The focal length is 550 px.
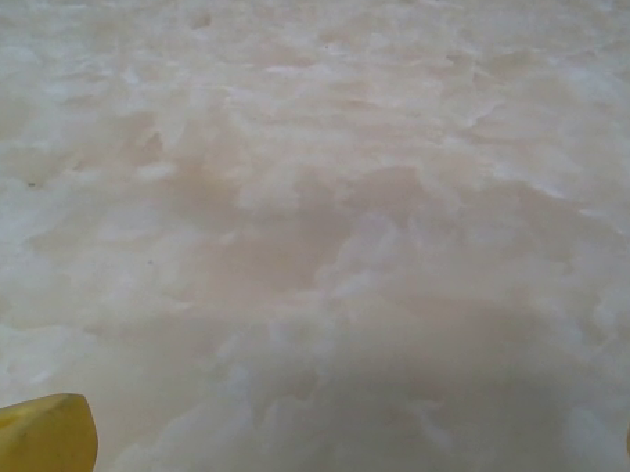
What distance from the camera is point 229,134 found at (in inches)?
10.60

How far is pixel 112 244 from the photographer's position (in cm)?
22.7

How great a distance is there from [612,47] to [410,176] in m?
0.173

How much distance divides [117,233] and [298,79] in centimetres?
12.9

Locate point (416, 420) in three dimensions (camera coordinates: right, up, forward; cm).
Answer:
(3.3, -5.9, 17.4)

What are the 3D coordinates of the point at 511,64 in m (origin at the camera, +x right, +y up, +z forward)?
(0.113, 0.099, 0.300)

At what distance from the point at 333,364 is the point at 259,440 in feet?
0.112

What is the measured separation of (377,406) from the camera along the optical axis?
0.585 ft

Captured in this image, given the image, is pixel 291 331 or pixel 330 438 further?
pixel 291 331

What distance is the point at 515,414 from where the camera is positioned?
17.3 cm

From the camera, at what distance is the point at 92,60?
0.315m

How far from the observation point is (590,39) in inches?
12.42

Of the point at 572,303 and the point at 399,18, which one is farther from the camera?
the point at 399,18

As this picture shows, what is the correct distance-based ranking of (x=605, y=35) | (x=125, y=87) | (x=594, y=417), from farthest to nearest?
(x=605, y=35) > (x=125, y=87) > (x=594, y=417)

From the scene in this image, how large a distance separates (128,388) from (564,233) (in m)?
0.177

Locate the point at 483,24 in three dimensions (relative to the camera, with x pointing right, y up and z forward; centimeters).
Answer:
(10.6, 13.3, 33.0)

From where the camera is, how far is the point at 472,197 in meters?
0.236

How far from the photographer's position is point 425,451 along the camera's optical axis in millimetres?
168

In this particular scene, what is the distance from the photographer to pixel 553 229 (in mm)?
222

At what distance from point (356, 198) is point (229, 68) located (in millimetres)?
122

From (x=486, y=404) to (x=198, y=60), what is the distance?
0.240 meters

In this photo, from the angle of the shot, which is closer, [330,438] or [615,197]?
[330,438]

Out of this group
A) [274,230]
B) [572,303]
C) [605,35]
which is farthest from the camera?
[605,35]
